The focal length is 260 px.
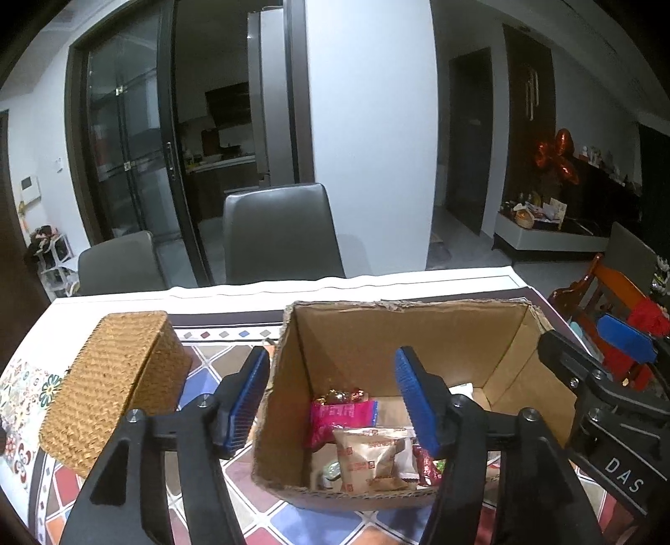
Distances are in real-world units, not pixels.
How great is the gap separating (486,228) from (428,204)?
1.54 m

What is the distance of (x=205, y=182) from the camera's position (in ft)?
9.35

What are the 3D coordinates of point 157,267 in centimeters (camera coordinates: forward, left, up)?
(59.4, 48.4, 4.9)

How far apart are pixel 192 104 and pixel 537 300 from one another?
12.417 feet

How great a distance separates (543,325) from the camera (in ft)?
0.57

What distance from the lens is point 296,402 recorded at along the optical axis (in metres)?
0.21

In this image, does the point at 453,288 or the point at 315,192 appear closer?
the point at 453,288

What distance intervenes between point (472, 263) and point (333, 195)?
4.825ft

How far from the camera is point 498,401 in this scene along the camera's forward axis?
0.23 metres

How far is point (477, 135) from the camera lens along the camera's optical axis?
2140mm

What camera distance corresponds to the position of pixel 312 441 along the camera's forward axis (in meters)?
0.24

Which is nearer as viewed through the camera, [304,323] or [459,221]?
[304,323]

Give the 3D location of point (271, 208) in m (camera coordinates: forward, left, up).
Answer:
(0.838, 0.207, 0.260)

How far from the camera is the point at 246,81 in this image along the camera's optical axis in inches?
90.18

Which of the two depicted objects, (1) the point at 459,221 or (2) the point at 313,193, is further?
(1) the point at 459,221

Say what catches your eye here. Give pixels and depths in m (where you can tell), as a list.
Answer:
- woven wicker box (112, 385)
- pink packet (341, 417): 0.236 m
- beige packet (371, 454): 0.185 m
- open cardboard box (401, 330): 0.221 m
- red-gold foil candy (341, 395): 0.269 m

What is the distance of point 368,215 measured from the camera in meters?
1.24

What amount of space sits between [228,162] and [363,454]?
3.34 metres
